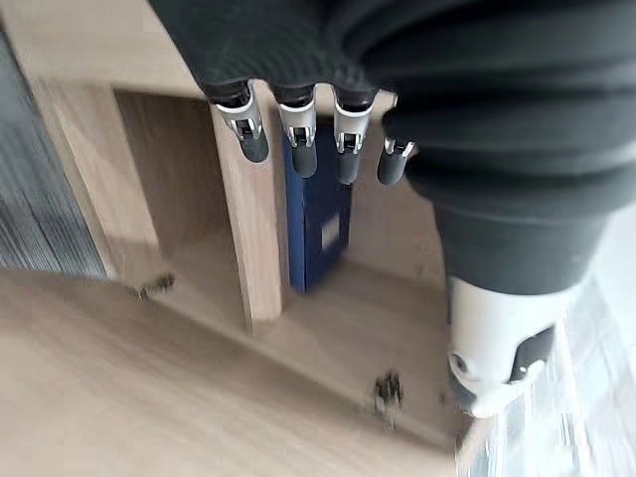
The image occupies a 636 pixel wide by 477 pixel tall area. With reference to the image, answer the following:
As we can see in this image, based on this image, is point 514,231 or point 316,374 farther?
point 316,374

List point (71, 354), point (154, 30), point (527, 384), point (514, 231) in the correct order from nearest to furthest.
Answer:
point (514, 231) < point (527, 384) < point (154, 30) < point (71, 354)

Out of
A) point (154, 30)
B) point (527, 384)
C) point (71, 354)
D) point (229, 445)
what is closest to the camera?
point (527, 384)

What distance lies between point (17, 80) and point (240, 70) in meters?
0.73

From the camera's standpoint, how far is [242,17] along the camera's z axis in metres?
0.06

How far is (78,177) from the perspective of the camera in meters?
0.62

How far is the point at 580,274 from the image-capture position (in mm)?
63

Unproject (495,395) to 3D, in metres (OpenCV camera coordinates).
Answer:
(0.046, 0.037, 0.084)

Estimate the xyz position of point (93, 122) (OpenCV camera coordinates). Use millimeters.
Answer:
(-449, -260, 606)

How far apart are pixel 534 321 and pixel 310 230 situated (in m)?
0.51

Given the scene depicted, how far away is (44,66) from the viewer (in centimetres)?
48.8

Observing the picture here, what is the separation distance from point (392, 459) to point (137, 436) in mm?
355

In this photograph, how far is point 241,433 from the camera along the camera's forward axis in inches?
17.42

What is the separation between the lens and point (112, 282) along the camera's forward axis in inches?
26.06

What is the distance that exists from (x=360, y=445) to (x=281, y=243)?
1.118ft

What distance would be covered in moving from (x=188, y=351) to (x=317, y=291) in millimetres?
256

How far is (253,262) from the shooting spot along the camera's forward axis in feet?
1.73

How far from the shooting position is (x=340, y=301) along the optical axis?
2.007 feet

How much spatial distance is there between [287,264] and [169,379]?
10.72 inches

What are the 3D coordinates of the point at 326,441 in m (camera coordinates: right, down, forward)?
(0.002, 0.255, 0.431)

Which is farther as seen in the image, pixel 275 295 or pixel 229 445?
pixel 275 295

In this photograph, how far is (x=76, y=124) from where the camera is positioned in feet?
1.92

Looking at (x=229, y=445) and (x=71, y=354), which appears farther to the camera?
(x=71, y=354)
